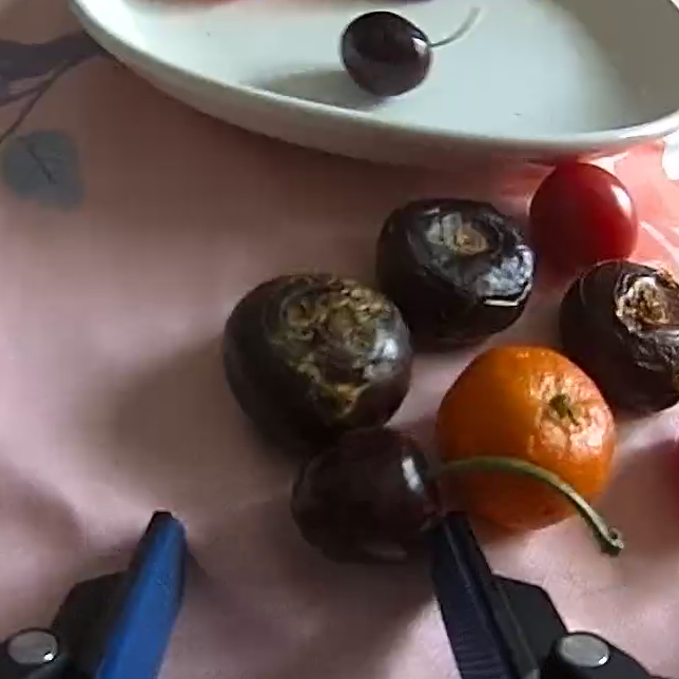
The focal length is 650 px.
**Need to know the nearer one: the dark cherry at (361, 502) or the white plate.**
dark cherry

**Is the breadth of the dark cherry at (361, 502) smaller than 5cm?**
yes

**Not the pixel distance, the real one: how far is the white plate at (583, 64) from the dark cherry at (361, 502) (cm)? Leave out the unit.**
21.6

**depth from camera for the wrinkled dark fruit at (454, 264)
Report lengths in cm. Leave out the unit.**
14.5

